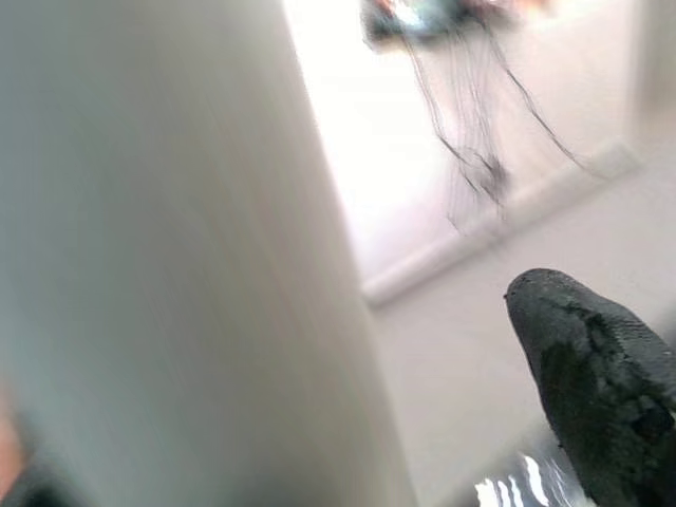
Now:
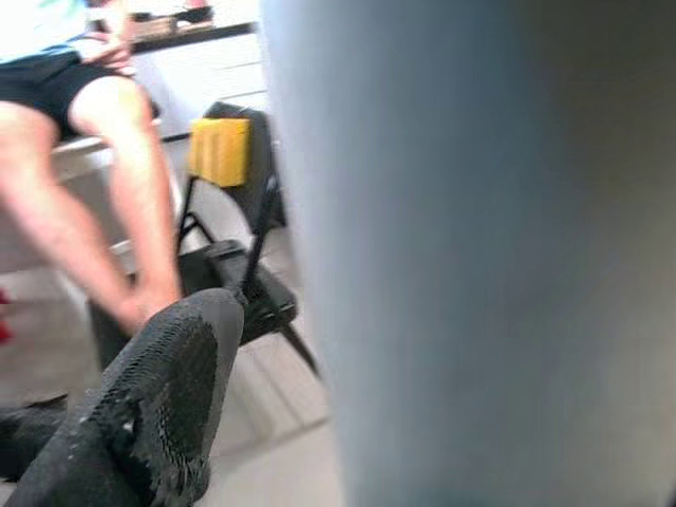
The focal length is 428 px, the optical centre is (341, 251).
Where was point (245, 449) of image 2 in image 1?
out of view
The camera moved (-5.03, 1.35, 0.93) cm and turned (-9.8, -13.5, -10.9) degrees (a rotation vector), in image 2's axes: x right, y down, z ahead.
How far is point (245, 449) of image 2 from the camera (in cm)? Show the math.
Match in image 1: out of view, so can't triangulate
Estimated depth ≈ 94.5 cm
